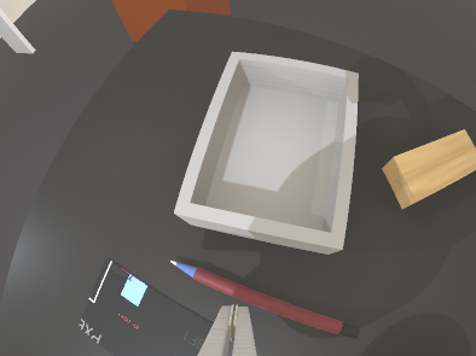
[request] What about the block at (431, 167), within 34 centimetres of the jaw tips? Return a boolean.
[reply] true
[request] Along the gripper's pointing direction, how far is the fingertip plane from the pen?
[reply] The fingertips would come level with the pen after a forward move of 0.8 centimetres.
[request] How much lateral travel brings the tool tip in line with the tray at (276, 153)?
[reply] Centering the tool tip on the tray calls for a sideways translation of 2.2 centimetres to the right.
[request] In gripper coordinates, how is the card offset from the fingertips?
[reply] To touch the card, the robot must shift its gripper 5.5 centimetres to the left, 2.0 centimetres down and 0.8 centimetres forward.
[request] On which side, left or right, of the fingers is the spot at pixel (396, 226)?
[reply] With the gripper as reference, the spot at pixel (396, 226) sits to the right.
